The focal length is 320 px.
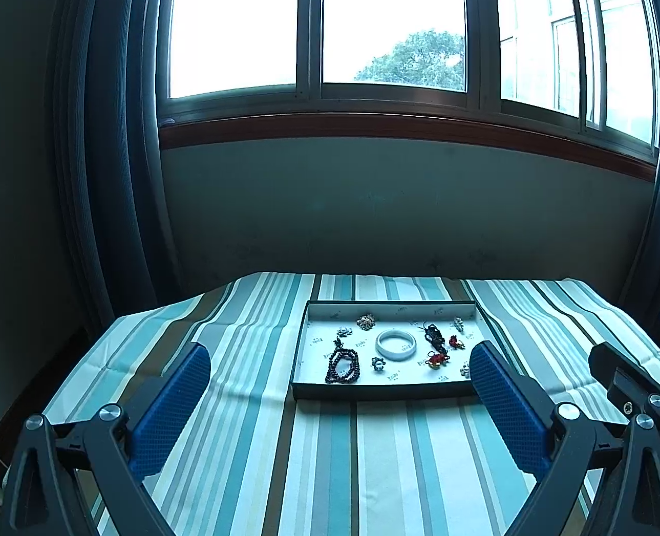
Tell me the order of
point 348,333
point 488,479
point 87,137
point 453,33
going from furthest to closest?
1. point 453,33
2. point 87,137
3. point 348,333
4. point 488,479

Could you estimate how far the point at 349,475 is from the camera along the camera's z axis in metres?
0.30

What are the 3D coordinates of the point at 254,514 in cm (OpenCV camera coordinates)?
(-8.3, 26.5, 25.3)

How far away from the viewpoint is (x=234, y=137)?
2.773ft

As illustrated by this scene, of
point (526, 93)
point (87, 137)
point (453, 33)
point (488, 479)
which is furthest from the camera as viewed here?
point (526, 93)

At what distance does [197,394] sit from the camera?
101 millimetres

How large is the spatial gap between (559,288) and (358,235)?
62.4 cm

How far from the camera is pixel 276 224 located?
3.162 feet

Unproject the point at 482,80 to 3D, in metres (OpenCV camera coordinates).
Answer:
(0.513, -0.634, 0.837)

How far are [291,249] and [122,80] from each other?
28.95 inches

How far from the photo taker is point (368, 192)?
905 millimetres

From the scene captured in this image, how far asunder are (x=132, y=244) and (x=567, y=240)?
4.788ft

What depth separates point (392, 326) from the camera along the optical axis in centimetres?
56.6

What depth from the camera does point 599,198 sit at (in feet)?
2.77

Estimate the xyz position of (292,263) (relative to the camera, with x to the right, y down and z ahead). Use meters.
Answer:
(-0.123, -0.013, 1.019)

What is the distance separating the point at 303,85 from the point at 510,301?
2.760 ft

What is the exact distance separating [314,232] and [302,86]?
1.527 feet

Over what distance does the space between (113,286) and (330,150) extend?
766 mm

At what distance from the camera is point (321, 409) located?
0.40 m

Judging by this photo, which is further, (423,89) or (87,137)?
(423,89)

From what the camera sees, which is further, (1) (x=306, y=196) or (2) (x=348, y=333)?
(1) (x=306, y=196)

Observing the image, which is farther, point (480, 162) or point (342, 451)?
point (480, 162)

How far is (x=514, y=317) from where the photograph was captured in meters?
0.59
